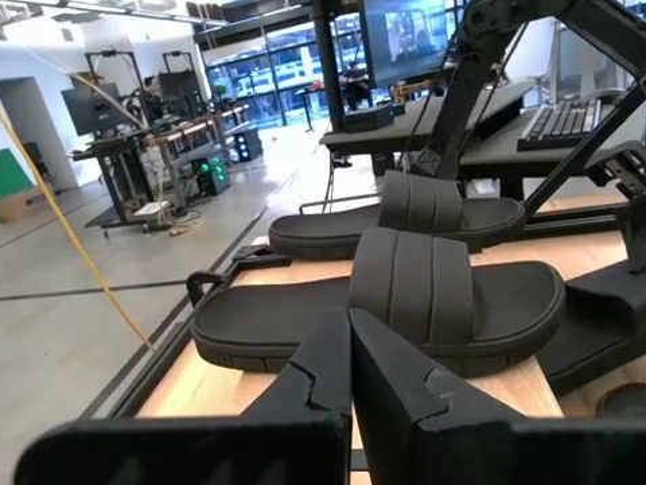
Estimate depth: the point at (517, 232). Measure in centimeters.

40.7

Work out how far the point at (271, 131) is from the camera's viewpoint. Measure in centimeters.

522.5

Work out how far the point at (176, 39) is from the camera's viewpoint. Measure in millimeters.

4981

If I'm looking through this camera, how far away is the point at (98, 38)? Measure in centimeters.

474.6

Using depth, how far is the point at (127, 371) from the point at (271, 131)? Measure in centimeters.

384.0

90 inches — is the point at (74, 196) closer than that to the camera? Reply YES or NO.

NO

